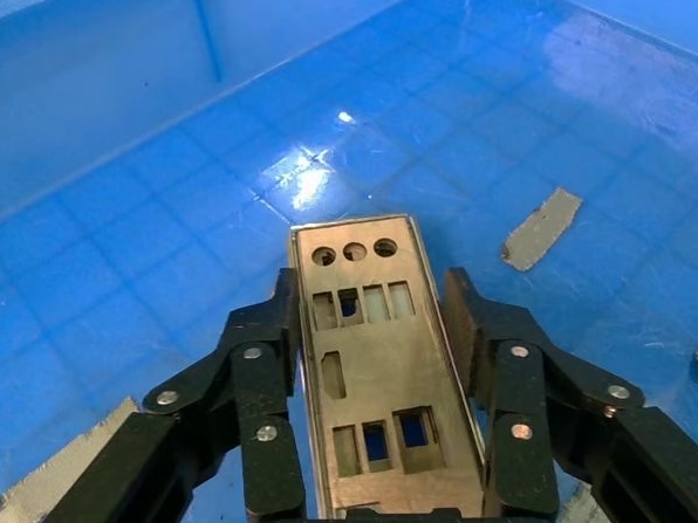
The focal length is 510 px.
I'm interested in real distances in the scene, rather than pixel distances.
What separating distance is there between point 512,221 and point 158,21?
16.5 cm

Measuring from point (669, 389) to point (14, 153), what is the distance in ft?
0.824

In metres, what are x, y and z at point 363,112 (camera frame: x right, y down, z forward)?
(0.007, -0.069, 0.240)

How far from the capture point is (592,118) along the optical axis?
9.26 inches

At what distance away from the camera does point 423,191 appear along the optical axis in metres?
0.212

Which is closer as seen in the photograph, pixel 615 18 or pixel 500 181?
pixel 500 181

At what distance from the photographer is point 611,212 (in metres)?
0.204

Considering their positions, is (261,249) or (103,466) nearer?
(103,466)

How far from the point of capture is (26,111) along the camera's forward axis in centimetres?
19.2

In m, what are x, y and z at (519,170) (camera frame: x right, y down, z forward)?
(0.072, -0.039, 0.218)

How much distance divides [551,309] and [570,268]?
2.0 cm

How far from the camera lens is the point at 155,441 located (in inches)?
3.59

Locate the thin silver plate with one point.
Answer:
(373,373)

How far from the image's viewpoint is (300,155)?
225mm

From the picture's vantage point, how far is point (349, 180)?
0.216m

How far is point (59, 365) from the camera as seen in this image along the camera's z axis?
0.169 metres

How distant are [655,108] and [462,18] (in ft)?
0.364

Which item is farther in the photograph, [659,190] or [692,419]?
[659,190]
